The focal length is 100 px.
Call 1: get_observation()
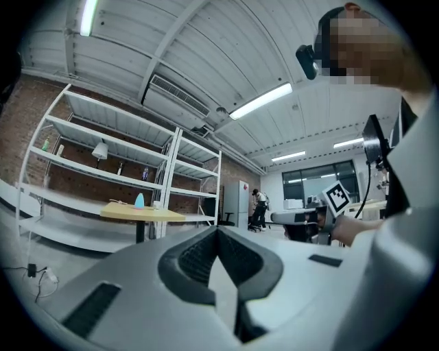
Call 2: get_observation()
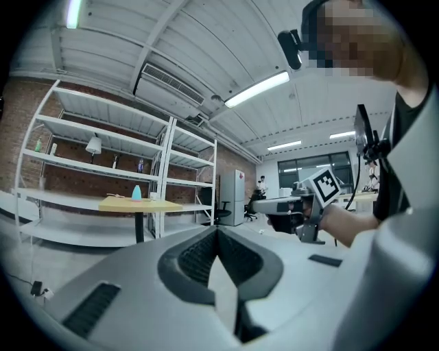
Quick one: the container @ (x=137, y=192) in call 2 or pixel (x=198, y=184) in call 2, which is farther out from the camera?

pixel (x=198, y=184) in call 2

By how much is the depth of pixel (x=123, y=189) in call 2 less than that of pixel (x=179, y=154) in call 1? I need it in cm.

81

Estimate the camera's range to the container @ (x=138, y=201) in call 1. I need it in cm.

74

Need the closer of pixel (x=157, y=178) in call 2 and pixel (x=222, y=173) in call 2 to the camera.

pixel (x=157, y=178) in call 2

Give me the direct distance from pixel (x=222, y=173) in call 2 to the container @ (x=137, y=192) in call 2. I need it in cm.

266

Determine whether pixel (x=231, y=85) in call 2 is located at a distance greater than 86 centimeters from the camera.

yes

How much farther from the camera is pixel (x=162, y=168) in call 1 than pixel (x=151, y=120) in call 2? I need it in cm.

53

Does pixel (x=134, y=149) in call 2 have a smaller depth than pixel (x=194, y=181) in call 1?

yes

